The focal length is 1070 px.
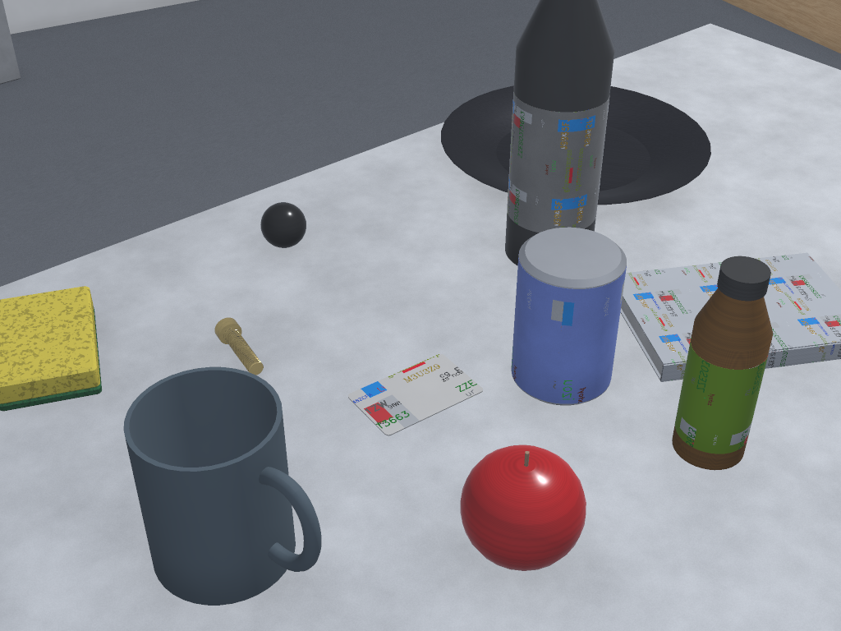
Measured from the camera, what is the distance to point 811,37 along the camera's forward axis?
11.006 feet

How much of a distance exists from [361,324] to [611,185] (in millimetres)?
317

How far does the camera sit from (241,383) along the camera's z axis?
63.7 cm

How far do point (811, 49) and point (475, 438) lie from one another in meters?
2.95

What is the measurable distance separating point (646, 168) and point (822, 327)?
0.29 metres

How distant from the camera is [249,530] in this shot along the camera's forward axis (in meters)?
0.60

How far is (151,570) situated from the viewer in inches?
25.67

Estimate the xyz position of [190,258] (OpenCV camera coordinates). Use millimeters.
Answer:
(-199, -50, 931)

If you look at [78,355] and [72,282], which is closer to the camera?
[78,355]

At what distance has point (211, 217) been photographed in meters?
0.99

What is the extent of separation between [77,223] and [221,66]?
2.995 feet

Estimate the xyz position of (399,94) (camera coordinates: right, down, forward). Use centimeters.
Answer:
(-5.9, -62.7, 304.0)

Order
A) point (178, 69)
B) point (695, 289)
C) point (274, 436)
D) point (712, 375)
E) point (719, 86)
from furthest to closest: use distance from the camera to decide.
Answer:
point (178, 69), point (719, 86), point (695, 289), point (712, 375), point (274, 436)

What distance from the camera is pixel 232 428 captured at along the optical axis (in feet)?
2.17

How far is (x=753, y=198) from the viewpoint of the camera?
39.96 inches

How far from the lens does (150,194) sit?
2.58 metres

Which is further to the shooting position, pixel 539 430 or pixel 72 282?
pixel 72 282
